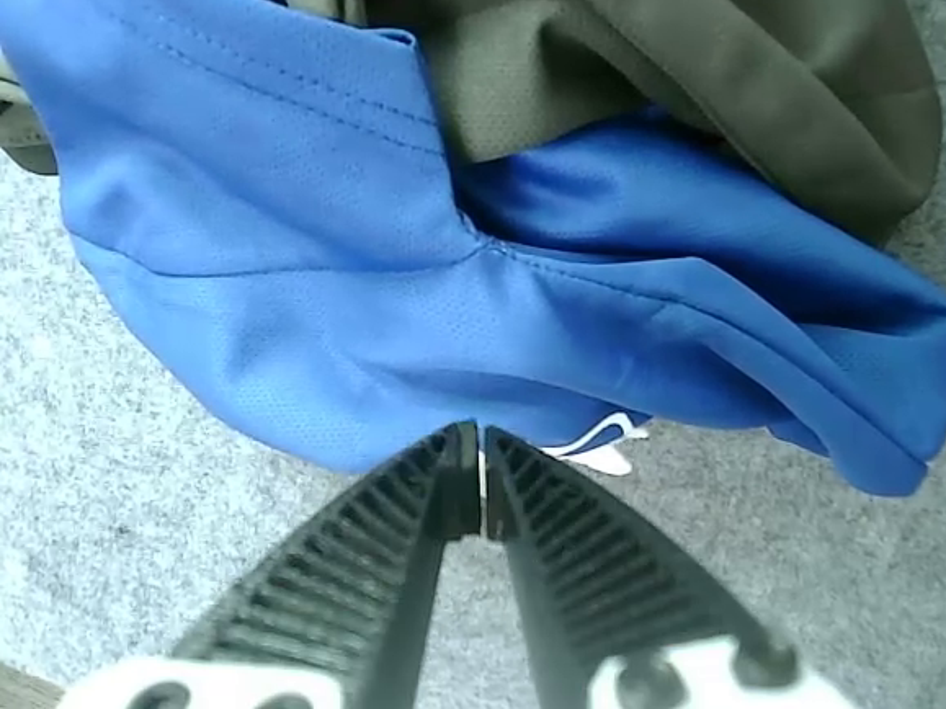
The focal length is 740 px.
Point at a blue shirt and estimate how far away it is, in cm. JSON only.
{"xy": [327, 252], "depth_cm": 16.3}
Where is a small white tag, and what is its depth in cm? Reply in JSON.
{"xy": [595, 446], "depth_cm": 18.6}
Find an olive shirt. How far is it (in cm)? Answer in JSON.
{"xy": [685, 41], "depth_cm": 14.6}
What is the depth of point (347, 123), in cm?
13.8
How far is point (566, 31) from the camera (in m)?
0.144
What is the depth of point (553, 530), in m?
0.103
